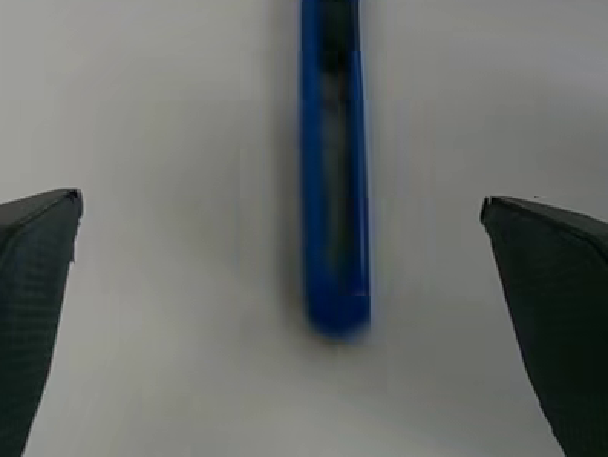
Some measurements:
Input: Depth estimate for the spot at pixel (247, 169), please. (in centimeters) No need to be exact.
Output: About 15 cm.
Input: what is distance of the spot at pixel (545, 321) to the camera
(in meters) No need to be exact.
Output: About 0.09 m.
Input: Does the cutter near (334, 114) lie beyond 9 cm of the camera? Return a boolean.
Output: True
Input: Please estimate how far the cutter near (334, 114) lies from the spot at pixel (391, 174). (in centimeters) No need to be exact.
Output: About 2 cm.
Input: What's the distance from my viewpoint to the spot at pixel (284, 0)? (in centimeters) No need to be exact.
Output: About 17 cm.
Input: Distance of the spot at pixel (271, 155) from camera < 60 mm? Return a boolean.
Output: False
